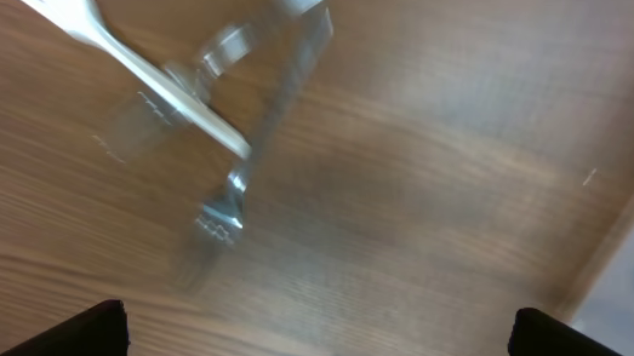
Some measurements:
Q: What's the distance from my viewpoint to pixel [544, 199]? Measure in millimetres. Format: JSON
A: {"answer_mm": 222}
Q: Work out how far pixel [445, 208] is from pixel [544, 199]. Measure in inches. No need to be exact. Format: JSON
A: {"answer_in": 2}
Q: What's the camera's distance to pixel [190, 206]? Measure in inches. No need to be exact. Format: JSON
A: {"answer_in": 10}
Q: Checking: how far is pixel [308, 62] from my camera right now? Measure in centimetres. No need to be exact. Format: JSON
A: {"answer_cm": 22}
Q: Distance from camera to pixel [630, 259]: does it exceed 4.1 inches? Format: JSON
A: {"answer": true}
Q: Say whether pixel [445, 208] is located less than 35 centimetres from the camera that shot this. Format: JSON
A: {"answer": true}
